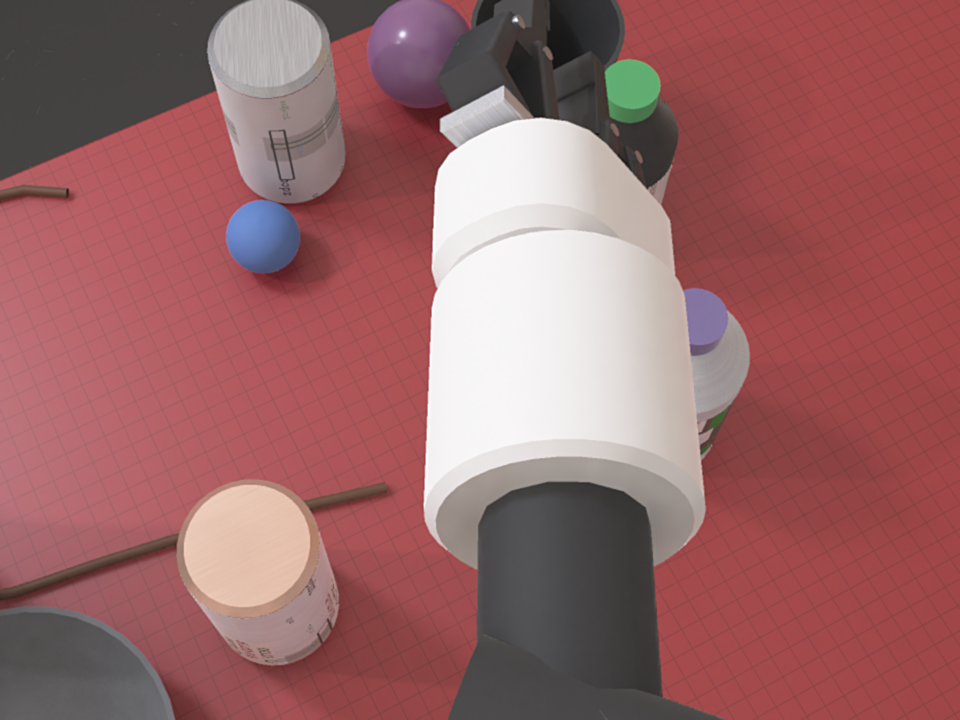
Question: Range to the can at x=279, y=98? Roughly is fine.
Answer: about 743 mm

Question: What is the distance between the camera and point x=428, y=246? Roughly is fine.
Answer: about 840 mm

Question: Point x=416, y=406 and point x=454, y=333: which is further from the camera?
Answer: point x=416, y=406

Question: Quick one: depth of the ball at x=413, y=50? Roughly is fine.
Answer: about 822 mm

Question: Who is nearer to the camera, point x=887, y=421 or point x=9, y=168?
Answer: point x=887, y=421

